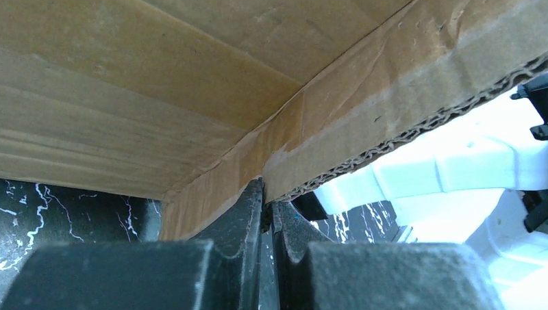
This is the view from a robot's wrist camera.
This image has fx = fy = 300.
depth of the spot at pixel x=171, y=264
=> 3.1 cm.
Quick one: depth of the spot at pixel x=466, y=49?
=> 9.3 cm or so.
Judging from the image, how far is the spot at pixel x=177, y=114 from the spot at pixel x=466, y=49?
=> 13.8 cm or so.
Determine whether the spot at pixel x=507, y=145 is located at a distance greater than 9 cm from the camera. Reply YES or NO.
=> YES.
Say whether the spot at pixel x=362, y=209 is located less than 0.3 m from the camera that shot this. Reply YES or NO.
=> NO.
